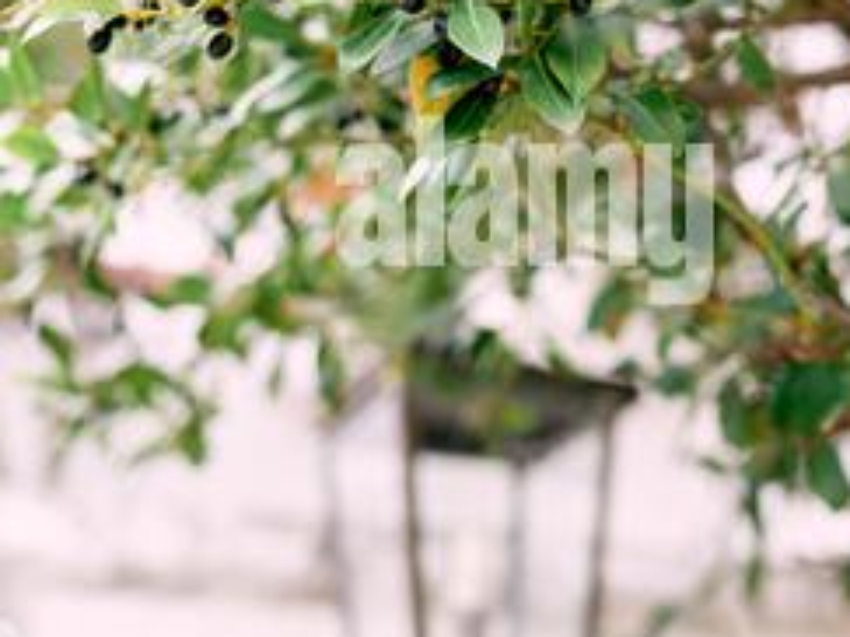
The distance between the lens and the black metal lantern at (452, 603) is two hundred seventy-eight centimetres.
